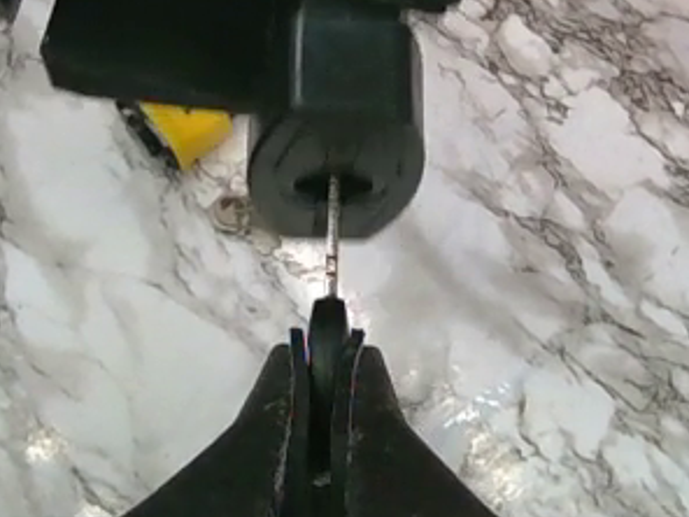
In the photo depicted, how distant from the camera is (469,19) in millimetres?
481

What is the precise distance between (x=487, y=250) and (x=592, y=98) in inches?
3.81

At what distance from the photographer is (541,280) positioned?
42.0 centimetres

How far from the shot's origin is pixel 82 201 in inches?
18.64

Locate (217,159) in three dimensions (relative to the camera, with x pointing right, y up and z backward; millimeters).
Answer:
(-65, 51, -471)

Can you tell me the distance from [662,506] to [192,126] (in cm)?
27.6

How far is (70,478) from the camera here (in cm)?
41.8

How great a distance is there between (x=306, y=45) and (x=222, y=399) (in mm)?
303

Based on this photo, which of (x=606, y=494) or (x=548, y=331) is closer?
(x=606, y=494)

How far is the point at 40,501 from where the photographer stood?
0.416 meters

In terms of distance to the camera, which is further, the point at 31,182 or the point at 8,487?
the point at 31,182

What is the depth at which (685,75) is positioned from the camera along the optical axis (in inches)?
17.68

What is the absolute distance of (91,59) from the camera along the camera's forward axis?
19.2 cm

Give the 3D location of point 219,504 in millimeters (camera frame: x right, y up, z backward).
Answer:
(-12, -23, -86)

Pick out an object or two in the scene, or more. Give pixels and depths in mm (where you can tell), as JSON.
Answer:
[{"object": "key", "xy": [334, 241]}, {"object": "round black lock", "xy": [336, 140], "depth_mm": 148}]

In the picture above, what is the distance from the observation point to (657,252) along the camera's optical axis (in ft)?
1.365

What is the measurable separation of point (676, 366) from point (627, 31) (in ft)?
0.582

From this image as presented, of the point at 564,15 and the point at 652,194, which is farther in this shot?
the point at 564,15
